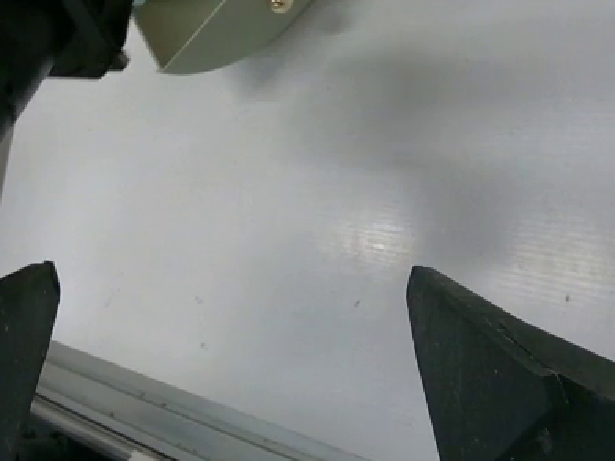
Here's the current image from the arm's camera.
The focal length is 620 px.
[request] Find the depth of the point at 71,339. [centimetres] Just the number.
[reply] 66
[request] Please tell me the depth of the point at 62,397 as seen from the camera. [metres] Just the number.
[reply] 0.66
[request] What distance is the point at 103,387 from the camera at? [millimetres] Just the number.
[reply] 628
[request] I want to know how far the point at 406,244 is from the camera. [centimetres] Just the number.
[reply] 46
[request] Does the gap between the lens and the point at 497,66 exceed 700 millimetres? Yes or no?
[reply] No
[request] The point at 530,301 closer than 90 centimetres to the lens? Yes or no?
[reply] Yes
